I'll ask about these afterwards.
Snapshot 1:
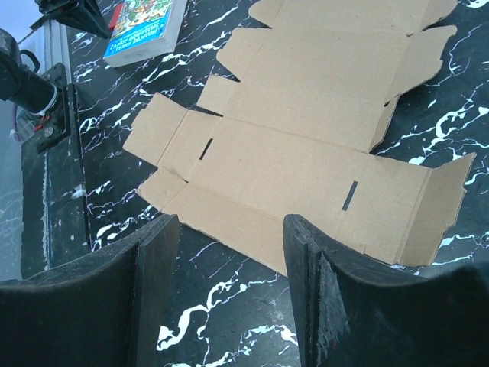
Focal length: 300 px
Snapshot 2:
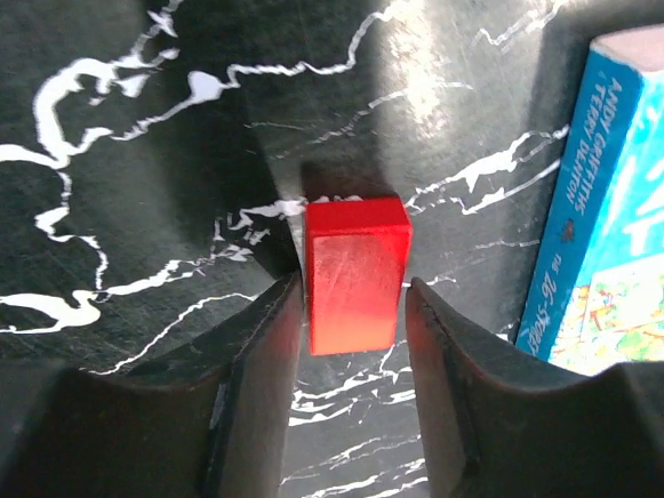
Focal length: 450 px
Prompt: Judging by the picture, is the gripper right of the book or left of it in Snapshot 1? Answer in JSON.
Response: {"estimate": "right"}

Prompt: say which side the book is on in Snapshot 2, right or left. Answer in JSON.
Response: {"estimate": "right"}

